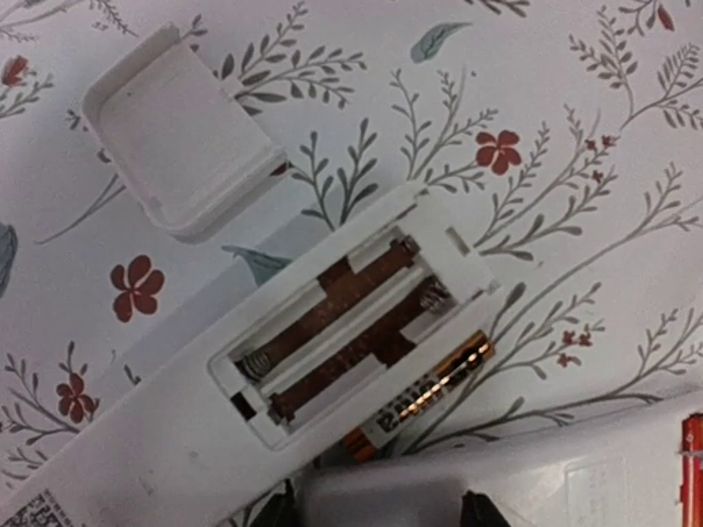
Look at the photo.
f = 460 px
**Determine the distance from the surface at (x=222, y=214) to the surface at (x=256, y=14). Round it.**
6 cm

**Please report the distance between the lens and the surface at (x=519, y=33). Round it.**
13 cm

**Depth order question: does the surface at (x=256, y=14) come after the surface at (x=655, y=426) going away from the camera? Yes or no?**
Yes

**Tell me the distance from the viewpoint to the surface at (x=105, y=263). Round it.**
11 cm

**how far away is the surface at (x=105, y=61) from the camera in this shot
Round it.**
12 cm

**Please compute the straight-line distance between the surface at (x=327, y=177) and the surface at (x=105, y=263). Round it.**
6 cm

**how far between the surface at (x=655, y=426) and the surface at (x=105, y=61)
Round it.**
19 cm

